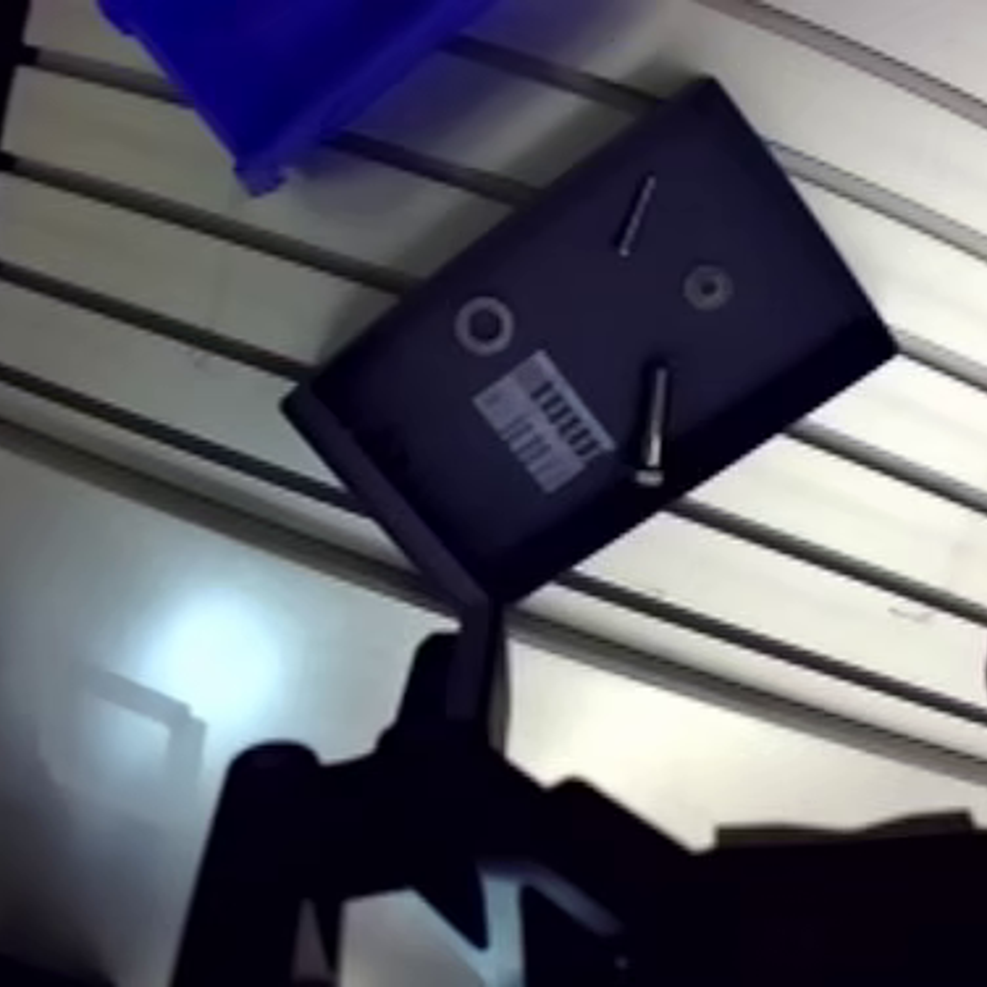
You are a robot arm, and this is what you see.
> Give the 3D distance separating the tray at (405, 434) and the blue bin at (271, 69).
Approx. 6.4 in
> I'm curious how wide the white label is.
Approx. 1.4 in
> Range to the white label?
Approx. 16.1 in
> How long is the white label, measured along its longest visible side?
Approx. 2.0 in
